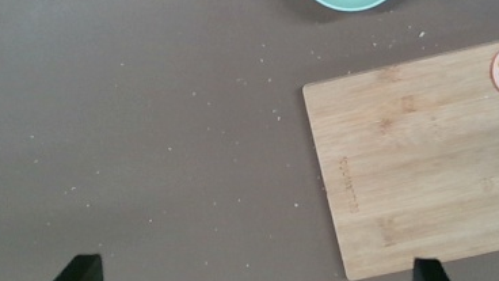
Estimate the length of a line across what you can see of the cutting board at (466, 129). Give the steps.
True size: about 23.7 cm
Edge pixels: (450, 53), (493, 250)
Size in pixels = sqrt((493 - 450)^2 + (250 - 53)^2) = 202 px
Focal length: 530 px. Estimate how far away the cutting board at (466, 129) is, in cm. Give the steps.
Distance from the camera = focal length * true size / size in pixels = 530 * 23.7 / 202 = 62.2 cm
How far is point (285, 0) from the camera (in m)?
0.579
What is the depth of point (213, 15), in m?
0.584
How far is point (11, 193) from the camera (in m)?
0.621
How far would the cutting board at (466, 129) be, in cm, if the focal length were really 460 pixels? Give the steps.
Distance from the camera = focal length * true size / size in pixels = 460 * 23.7 / 202 = 54.0 cm
